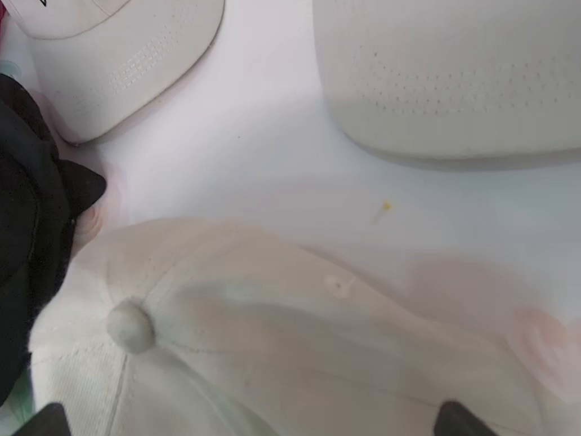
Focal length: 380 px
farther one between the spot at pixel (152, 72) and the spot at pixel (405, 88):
the spot at pixel (152, 72)
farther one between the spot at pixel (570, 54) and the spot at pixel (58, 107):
the spot at pixel (58, 107)
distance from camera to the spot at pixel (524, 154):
16.7cm
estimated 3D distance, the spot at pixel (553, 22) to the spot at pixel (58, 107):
31.7cm
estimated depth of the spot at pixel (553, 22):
16.5cm
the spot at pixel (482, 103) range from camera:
16.8cm
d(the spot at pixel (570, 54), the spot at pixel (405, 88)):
6.2cm
